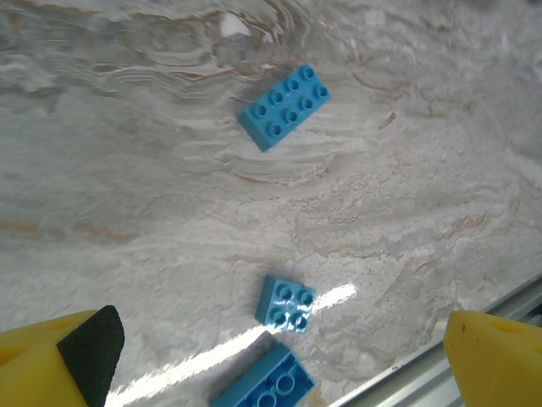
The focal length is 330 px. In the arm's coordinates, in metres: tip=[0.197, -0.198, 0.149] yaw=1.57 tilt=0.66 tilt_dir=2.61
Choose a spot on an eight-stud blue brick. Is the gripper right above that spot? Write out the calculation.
Eight-stud blue brick: at (283, 108)
Spot straight below the gripper: (202, 278)
Offset right in the picture ≈ 0.049 m
Offset up in the picture ≈ 0.116 m
Picture right, in the arm's axes = (cos(yaw), sin(yaw)) = (cos(1.57), sin(1.57)) = (0.001, 1.000)
Picture up, in the arm's axes = (-sin(yaw), cos(yaw)) = (-1.000, 0.001)
Move = offset right * picture right + offset up * picture up = 0.049 * (0.001, 1.000) + 0.116 * (-1.000, 0.001) = (-0.116, 0.049) m
Target = tip + move = (0.197, -0.198) + (-0.116, 0.049) = (0.081, -0.149) m
Length of the move = sqrt((-0.116)^2 + 0.049^2) = 0.126 m
Lined up (within 0.02 m)? 0.126 >= 0.02, so no
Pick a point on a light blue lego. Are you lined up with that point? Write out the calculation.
Light blue lego: at (286, 301)
Spot straight below the gripper: (202, 278)
Offset right in the picture ≈ 0.051 m
Offset up in the picture ≈ -0.014 m
Picture right, in the arm's axes = (cos(yaw), sin(yaw)) = (cos(1.57), sin(1.57)) = (0.001, 1.000)
Picture up, in the arm's axes = (-sin(yaw), cos(yaw)) = (-1.000, 0.001)
Move = offset right * picture right + offset up * picture up = 0.051 * (0.001, 1.000) + (-0.014) * (-1.000, 0.001) = (0.014, 0.051) m
Target = tip + move = (0.197, -0.198) + (0.014, 0.051) = (0.211, -0.147) m
Length of the move = sqrt(0.014^2 + 0.051^2) = 0.053 m
Lined up (within 0.02 m)? 0.053 >= 0.02, so no
